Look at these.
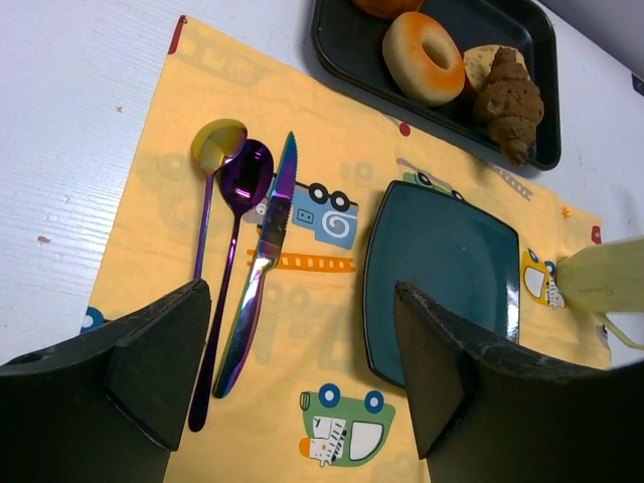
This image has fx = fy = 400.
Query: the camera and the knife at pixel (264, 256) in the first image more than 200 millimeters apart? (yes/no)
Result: Yes.
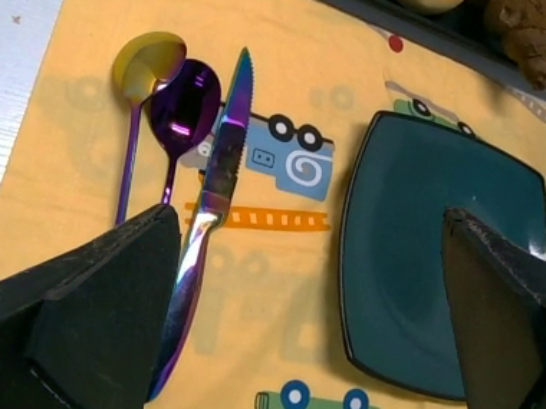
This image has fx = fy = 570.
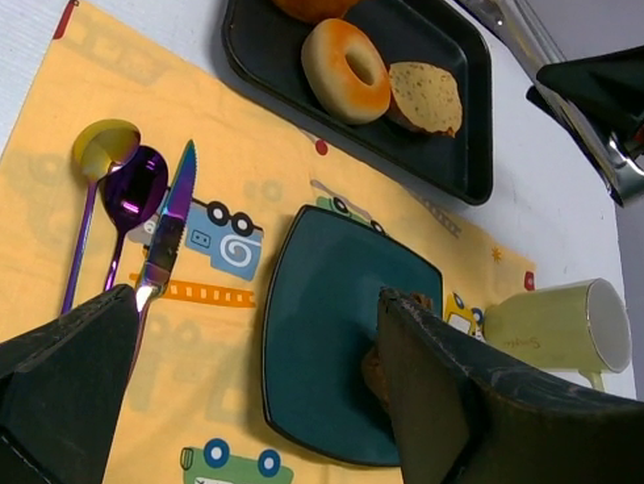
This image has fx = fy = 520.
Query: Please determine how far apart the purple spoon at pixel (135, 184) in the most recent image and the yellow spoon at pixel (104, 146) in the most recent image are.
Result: Around 32 millimeters.
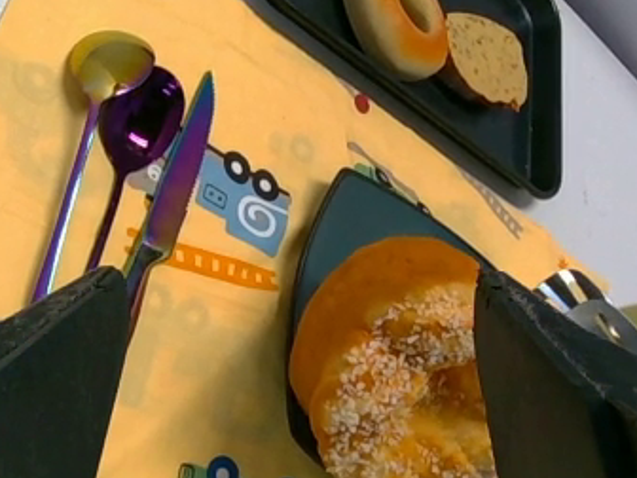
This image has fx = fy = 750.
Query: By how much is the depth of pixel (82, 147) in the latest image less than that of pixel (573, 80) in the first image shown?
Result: 235 millimeters.
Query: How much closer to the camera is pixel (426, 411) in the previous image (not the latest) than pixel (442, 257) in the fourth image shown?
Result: 257 millimeters.
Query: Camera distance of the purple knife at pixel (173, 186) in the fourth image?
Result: Around 389 millimeters.
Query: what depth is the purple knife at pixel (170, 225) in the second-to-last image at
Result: Around 347 millimeters.
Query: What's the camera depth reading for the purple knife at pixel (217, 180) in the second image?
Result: Around 343 millimeters.
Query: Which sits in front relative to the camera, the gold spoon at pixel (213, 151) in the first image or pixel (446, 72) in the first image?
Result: The gold spoon at pixel (213, 151) in the first image.
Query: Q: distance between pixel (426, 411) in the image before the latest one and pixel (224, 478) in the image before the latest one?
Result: Around 274 millimeters.
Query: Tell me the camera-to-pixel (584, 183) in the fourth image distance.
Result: Around 726 millimeters.
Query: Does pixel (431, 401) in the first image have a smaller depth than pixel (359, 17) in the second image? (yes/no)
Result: Yes.
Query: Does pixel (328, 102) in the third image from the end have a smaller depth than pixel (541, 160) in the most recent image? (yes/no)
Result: Yes.
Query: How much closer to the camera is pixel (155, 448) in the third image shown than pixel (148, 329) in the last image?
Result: 55 millimeters.
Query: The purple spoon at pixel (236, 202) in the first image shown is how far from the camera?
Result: Around 297 millimeters.
